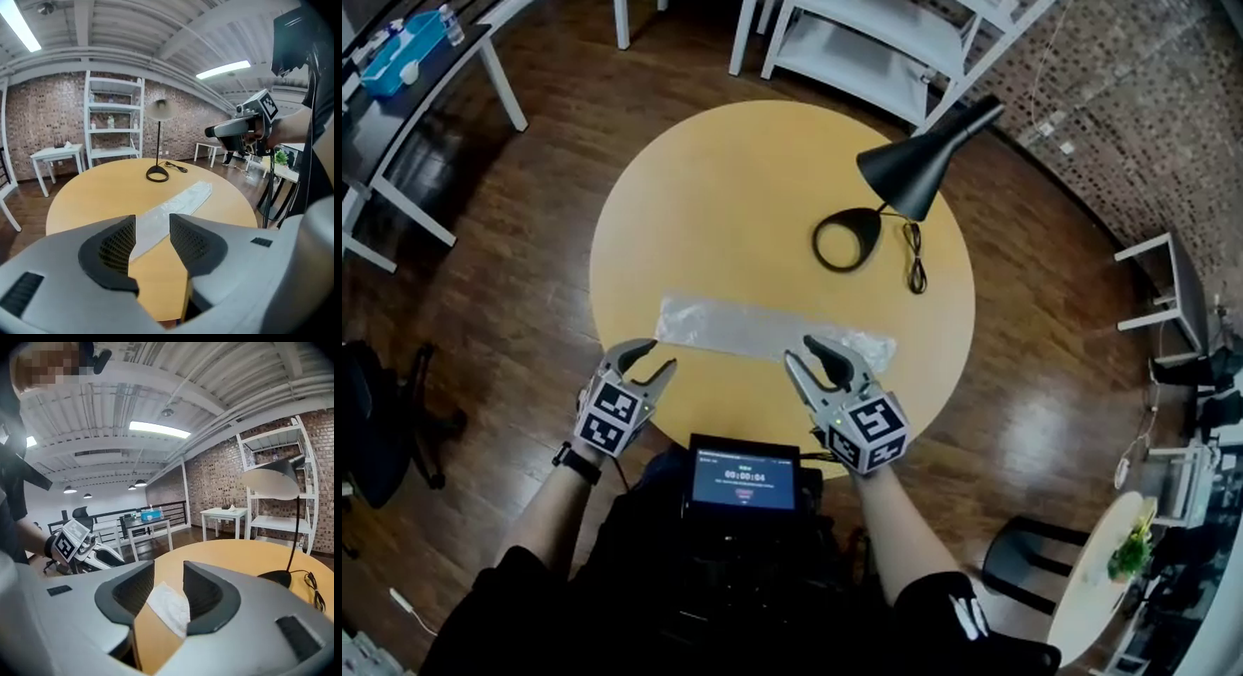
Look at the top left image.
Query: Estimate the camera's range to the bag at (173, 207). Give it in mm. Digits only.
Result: 366
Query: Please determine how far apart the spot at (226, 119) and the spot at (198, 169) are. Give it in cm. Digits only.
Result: 582.5
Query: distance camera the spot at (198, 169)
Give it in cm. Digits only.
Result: 79.8
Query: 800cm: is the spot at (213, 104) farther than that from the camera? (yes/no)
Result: No
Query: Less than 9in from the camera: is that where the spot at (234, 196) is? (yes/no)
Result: No
